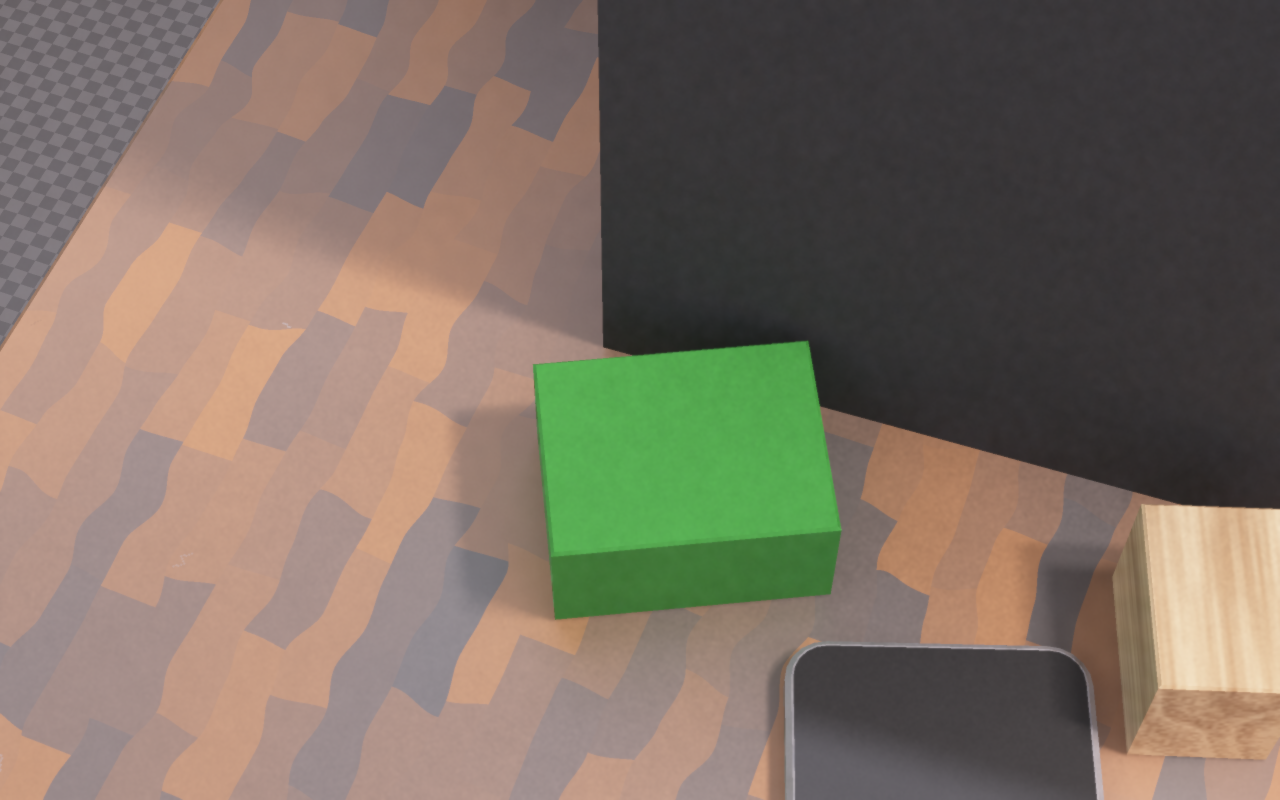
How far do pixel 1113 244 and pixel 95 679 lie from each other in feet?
0.880

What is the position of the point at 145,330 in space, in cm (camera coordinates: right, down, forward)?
(-13.5, -1.9, 60.8)

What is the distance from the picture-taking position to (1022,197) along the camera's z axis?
0.499 meters

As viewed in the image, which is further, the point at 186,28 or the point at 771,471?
the point at 186,28

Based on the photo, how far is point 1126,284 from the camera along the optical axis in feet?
1.681

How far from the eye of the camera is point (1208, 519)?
533 millimetres

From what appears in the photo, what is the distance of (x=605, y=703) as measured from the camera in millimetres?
549

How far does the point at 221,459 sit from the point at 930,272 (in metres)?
0.193

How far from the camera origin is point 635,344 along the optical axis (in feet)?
1.965

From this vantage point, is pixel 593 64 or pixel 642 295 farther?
pixel 593 64

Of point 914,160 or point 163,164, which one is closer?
point 914,160

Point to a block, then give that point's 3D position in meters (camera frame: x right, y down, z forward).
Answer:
(1200, 631), at (0.130, 0.054, 0.517)

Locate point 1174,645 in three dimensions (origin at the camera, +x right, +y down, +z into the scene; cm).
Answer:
(12.4, 5.7, 51.5)

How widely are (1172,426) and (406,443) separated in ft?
0.648

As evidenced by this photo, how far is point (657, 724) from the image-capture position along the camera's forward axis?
546 mm

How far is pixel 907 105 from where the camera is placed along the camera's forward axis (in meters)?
0.485

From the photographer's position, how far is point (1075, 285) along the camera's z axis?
1.701 feet

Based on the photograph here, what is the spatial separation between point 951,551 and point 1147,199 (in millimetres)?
124
